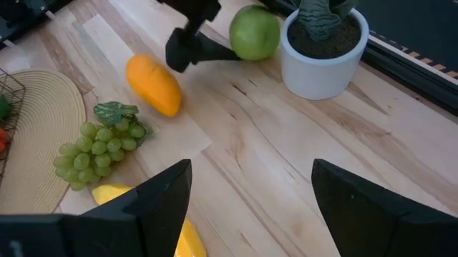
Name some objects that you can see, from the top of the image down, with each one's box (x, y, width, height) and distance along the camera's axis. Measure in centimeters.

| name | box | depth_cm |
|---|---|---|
| white potted plant | [281, 0, 88, 100] | 25.8 |
| green apple | [230, 5, 51, 56] | 30.8 |
| orange mango | [126, 55, 56, 62] | 31.4 |
| black wire basket | [0, 68, 25, 118] | 44.3 |
| round woven placemat | [0, 70, 86, 144] | 39.8 |
| green vegetable | [0, 95, 10, 24] | 41.1 |
| green grape bunch | [53, 102, 99, 89] | 30.0 |

